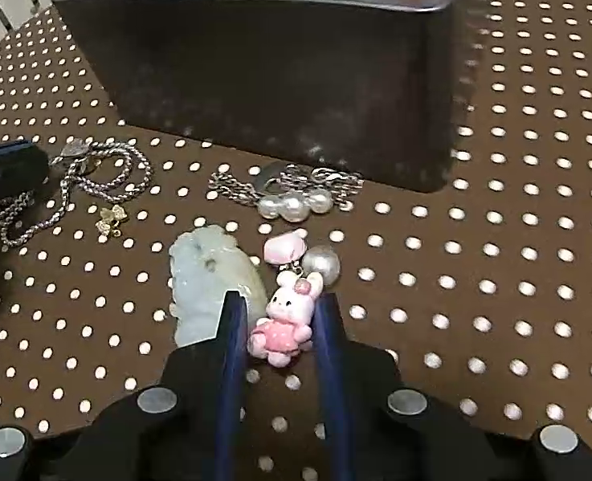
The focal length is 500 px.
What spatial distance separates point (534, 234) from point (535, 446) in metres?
0.089

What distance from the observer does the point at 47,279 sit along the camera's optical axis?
16.7 cm

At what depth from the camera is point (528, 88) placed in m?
0.171

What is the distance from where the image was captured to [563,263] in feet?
0.436

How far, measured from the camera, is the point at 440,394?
4.82 inches

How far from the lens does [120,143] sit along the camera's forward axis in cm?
19.6

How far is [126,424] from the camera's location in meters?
0.071

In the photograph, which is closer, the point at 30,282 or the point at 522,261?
the point at 522,261

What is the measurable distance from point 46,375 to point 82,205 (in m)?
0.070

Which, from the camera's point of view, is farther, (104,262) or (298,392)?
(104,262)

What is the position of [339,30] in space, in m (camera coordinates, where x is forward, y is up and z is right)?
(0.114, 0.051, 0.011)

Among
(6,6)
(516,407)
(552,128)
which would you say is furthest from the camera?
(6,6)

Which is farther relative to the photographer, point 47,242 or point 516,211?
point 47,242

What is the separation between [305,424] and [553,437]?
7.2 cm

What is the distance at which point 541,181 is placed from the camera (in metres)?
0.149

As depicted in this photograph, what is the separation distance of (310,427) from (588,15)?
20.9 centimetres

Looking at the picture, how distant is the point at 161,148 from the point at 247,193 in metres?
0.048

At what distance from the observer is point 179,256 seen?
0.153 metres

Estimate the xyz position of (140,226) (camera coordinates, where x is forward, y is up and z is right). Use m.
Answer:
(0.172, 0.004, -0.055)

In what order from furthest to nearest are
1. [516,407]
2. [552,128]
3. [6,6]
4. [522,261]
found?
[6,6] > [552,128] > [522,261] > [516,407]

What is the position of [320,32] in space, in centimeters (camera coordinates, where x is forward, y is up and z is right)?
(11.7, 5.2, 0.6)

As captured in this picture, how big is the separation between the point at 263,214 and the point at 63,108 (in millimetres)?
134

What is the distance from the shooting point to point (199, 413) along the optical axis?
7.9 cm
